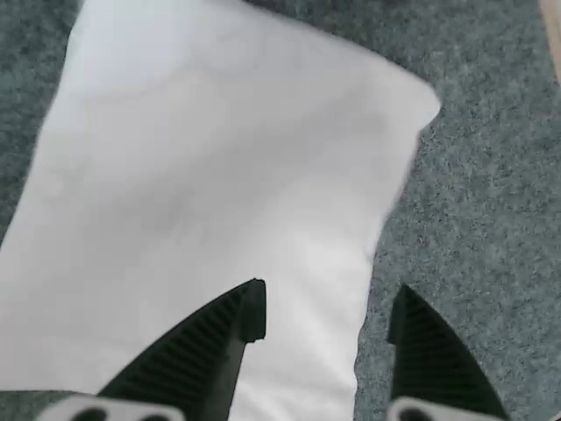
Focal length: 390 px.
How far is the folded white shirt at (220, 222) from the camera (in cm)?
17.3
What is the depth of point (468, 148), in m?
0.211
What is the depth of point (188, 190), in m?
0.171
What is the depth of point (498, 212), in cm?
22.1
